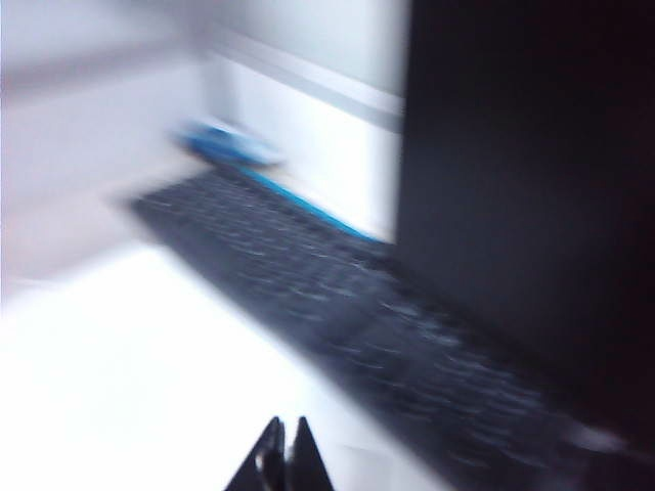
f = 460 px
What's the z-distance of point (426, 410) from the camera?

284 millimeters

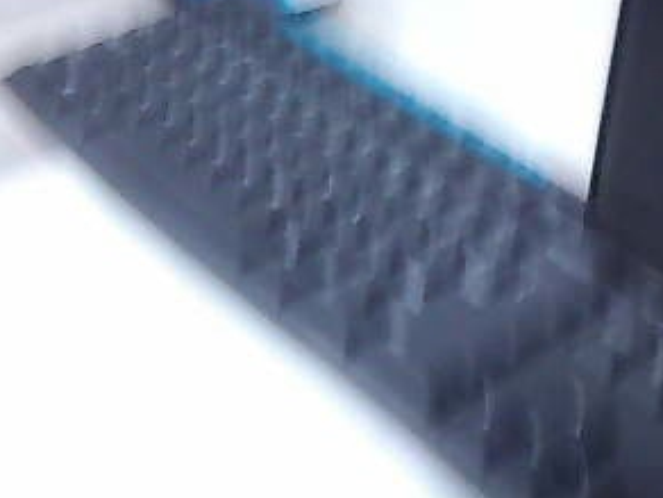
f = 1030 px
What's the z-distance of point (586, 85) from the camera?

503 millimeters

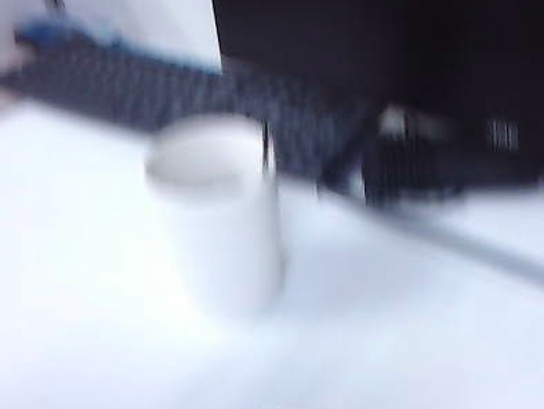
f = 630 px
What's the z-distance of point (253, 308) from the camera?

443 millimeters

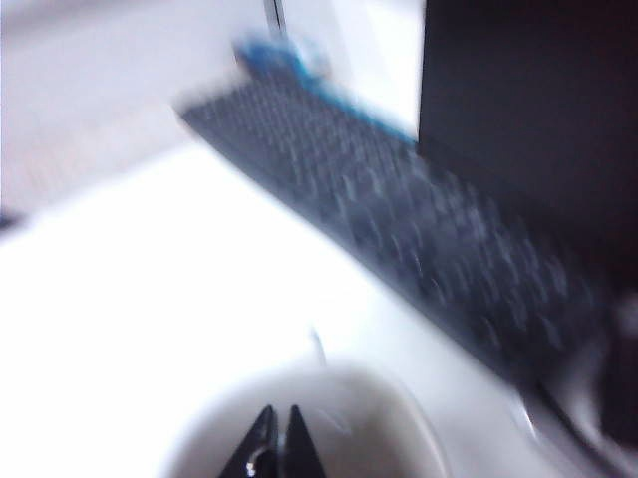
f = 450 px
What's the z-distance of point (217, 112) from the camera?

468 millimeters

